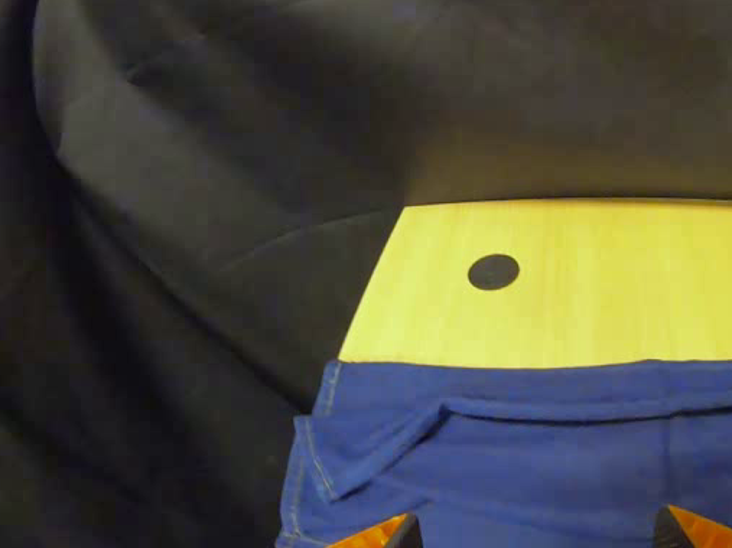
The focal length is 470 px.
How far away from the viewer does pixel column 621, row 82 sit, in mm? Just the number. 352
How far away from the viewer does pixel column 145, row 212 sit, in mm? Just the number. 612
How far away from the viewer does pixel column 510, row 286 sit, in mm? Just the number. 460
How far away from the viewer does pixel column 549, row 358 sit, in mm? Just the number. 373
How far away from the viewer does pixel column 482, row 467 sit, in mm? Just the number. 305
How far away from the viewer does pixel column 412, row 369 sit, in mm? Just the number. 392
